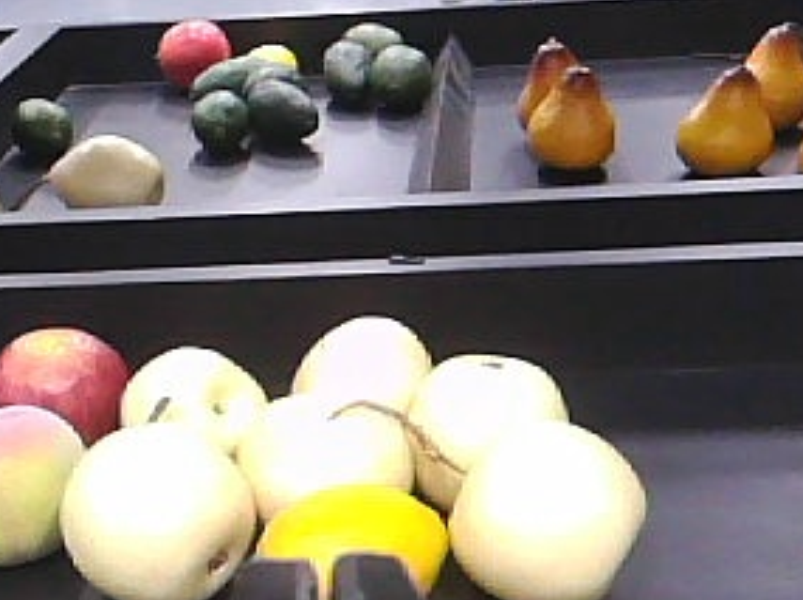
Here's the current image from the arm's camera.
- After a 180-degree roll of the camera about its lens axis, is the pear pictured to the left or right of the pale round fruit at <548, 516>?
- Left
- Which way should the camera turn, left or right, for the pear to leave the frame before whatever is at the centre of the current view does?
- Left
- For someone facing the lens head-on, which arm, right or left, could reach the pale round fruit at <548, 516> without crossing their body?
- Left
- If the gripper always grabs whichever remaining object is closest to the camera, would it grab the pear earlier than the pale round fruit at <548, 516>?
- No
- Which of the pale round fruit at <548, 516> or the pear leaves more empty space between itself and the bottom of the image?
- The pear
